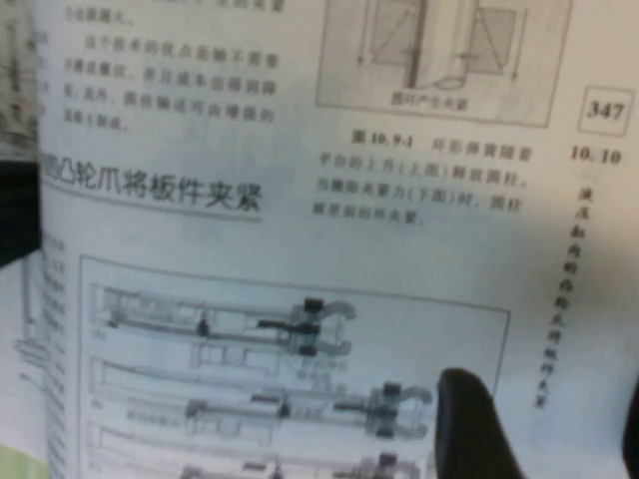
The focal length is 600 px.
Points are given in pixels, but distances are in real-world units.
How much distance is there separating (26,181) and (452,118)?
0.094 m

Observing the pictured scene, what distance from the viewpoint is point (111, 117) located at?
12.3 cm

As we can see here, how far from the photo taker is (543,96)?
0.370 feet

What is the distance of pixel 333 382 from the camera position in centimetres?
12.9

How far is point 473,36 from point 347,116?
0.027 metres

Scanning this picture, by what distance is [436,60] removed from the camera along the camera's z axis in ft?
0.372

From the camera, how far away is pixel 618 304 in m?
0.119

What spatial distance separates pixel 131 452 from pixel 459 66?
0.361 feet

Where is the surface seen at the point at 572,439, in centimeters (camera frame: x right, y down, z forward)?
(5.3, 3.9, 12.6)

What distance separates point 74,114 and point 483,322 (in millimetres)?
93

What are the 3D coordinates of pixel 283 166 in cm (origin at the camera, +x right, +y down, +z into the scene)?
(-0.7, -1.7, 12.0)

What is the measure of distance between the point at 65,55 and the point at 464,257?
0.090 metres

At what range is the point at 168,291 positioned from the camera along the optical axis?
0.129 metres

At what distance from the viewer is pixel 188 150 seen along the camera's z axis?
0.399 feet

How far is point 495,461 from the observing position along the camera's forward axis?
3.24 inches

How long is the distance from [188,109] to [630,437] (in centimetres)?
10.8

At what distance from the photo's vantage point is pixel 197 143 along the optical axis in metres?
0.121

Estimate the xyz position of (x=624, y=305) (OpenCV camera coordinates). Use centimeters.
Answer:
(6.0, 1.0, 11.9)
